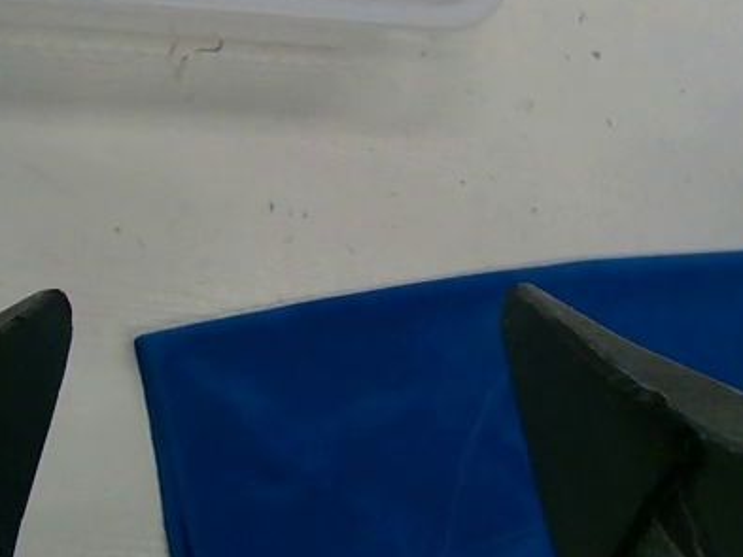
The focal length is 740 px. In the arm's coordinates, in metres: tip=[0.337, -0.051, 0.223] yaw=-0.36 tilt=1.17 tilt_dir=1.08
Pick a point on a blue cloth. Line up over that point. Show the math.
Blue cloth: at (346, 480)
Spot straight below the gripper: (164, 357)
Offset right in the image ≈ 0.088 m
Offset up in the image ≈ -0.053 m
Image right, in the arm's axes = (cos(yaw), sin(yaw)) = (cos(-0.36), sin(-0.36)) = (0.936, -0.352)
Image up, in the arm's axes = (-sin(yaw), cos(yaw)) = (0.352, 0.936)
Move = offset right × image right + offset up × image up = 0.088 × (0.936, -0.352) + (-0.053) × (0.352, 0.936) = (0.064, -0.081) m
New position = tip + move = (0.337, -0.051) + (0.064, -0.081) = (0.401, -0.132) m
Distance to move = √(0.064² + (-0.081)²) = 0.103 m
Lined up to begin with (within 0.02 m)? 0.103 ≥ 0.02, so no
